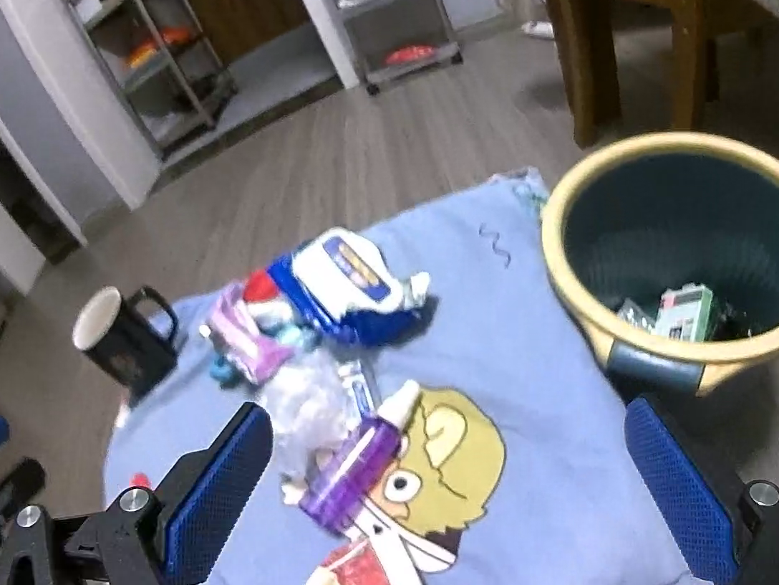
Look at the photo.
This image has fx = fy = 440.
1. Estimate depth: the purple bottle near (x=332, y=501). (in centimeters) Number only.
26.5
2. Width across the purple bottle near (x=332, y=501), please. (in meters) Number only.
0.035
